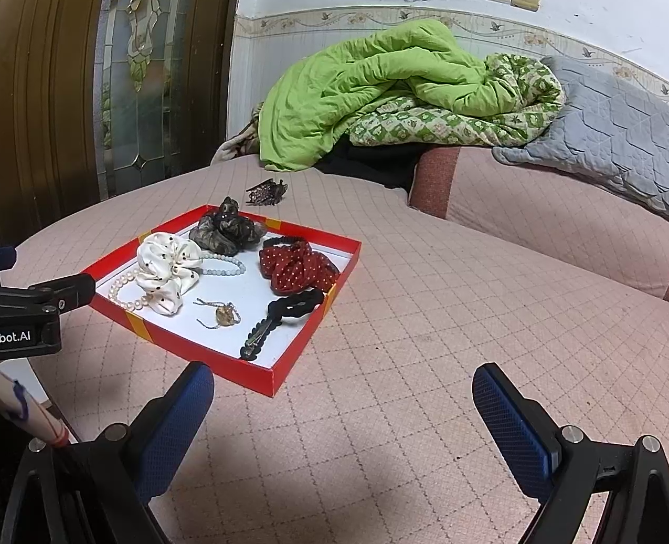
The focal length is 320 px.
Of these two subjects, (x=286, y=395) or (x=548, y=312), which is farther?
(x=548, y=312)

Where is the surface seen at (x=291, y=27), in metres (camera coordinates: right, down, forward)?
(-0.175, -0.951, 0.983)

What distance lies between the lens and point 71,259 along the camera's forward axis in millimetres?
358

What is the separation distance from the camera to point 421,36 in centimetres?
67.7

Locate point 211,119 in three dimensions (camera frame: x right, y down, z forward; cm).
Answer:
(-50.8, -62.2, 115.0)

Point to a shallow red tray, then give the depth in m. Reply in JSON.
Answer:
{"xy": [287, 366], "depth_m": 0.252}

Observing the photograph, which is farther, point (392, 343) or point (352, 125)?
point (352, 125)

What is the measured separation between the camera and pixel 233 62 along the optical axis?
3.527 feet

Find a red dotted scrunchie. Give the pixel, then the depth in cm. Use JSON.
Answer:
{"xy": [299, 267], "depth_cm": 34.9}

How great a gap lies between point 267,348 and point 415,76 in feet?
2.502

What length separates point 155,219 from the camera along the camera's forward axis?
0.500 metres

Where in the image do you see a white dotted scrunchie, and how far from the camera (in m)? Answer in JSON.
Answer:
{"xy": [166, 270], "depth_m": 0.282}

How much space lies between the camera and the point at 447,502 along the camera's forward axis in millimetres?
166

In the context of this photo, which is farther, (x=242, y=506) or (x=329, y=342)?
(x=329, y=342)

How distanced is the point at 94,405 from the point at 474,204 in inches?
29.69

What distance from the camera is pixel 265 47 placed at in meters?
1.070

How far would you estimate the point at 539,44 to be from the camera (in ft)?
2.087

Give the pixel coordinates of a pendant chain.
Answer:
[223,314]

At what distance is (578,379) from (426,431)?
21.5 centimetres

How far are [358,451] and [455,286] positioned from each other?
29.0 centimetres

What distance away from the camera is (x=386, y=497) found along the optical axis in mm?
172
